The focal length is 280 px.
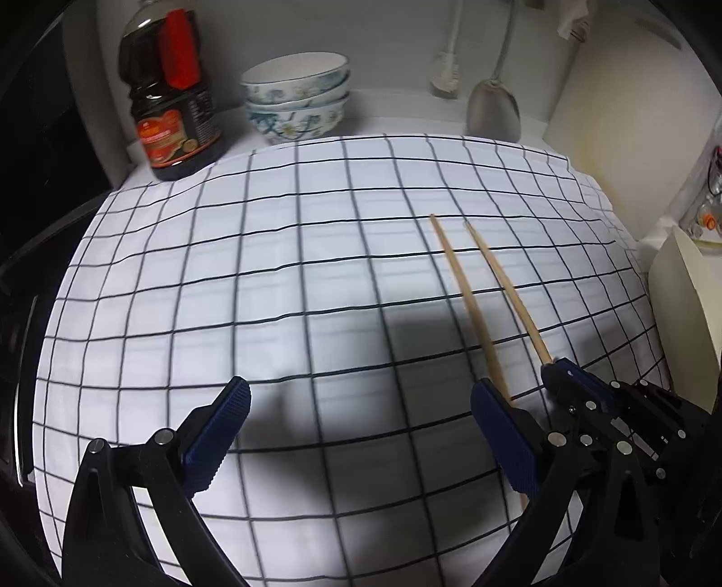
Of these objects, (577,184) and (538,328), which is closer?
(538,328)

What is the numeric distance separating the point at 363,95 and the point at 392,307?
12.54 inches

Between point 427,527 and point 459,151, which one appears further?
point 459,151

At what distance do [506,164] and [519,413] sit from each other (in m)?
0.305

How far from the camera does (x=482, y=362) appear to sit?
0.518 feet

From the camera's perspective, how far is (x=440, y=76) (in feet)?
0.929

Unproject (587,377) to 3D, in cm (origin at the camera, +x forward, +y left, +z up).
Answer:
(12.4, -14.0, -4.7)

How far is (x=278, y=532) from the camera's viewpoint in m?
0.100

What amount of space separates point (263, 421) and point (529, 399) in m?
0.160

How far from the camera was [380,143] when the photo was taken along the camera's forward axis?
25.1 centimetres

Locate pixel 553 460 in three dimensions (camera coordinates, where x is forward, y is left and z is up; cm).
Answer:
(5.4, -5.4, -4.4)

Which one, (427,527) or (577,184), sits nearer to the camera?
(427,527)

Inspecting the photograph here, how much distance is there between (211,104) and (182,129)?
0.046 metres

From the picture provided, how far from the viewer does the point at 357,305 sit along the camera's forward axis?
0.173m

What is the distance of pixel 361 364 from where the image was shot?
0.154 m

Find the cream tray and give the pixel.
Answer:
[686,316]

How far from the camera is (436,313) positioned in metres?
0.174

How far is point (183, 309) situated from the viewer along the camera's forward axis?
0.163 meters
